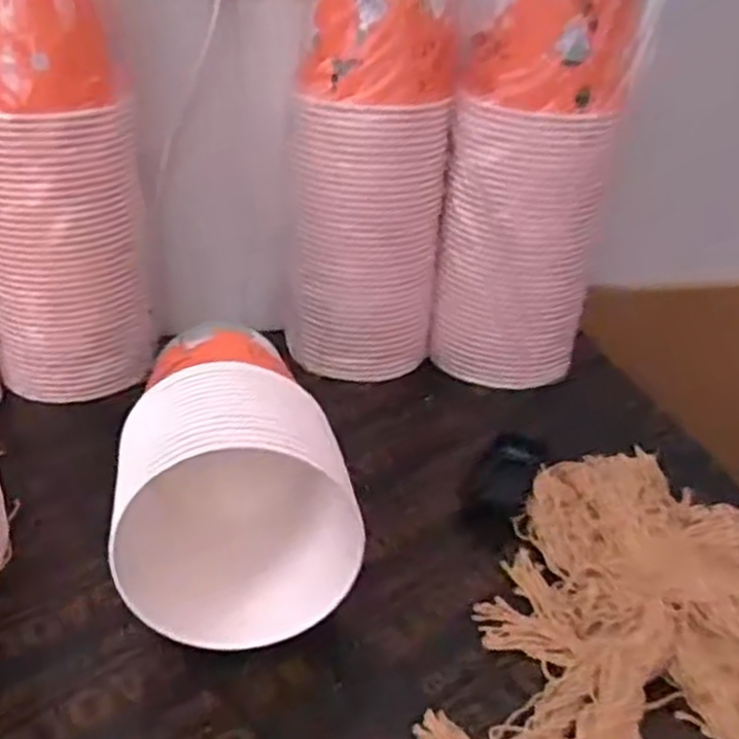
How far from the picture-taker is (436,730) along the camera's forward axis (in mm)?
513

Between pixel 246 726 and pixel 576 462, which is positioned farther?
pixel 576 462

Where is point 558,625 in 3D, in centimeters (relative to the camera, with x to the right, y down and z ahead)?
(13.5, 18.6, 59.6)

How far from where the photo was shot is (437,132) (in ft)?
2.672

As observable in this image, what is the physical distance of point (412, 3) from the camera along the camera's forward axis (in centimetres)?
71.9

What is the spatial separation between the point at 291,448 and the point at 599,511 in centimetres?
27.0

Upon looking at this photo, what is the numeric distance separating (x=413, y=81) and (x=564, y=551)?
0.456 metres

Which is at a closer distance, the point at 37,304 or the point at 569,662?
the point at 569,662

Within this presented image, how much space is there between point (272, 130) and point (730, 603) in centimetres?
68.2

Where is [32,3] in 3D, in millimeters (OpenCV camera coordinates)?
(-295, -322, 651)

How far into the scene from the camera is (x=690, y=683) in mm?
557

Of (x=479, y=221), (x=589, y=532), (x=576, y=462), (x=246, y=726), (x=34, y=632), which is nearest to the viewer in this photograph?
(x=246, y=726)

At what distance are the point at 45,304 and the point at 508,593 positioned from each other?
0.507 m

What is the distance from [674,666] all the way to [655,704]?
29 millimetres

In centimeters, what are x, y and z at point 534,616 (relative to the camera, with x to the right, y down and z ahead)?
(12.1, 18.4, 60.7)

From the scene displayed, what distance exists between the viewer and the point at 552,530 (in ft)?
2.203

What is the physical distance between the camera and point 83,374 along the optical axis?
0.785 metres

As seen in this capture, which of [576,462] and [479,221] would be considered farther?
[479,221]

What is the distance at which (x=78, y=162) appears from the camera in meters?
0.707

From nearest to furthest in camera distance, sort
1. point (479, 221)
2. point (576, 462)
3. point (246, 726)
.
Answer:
point (246, 726) < point (576, 462) < point (479, 221)

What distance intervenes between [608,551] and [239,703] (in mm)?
300

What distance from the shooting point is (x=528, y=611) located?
0.611 metres

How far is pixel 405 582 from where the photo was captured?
2.192 ft
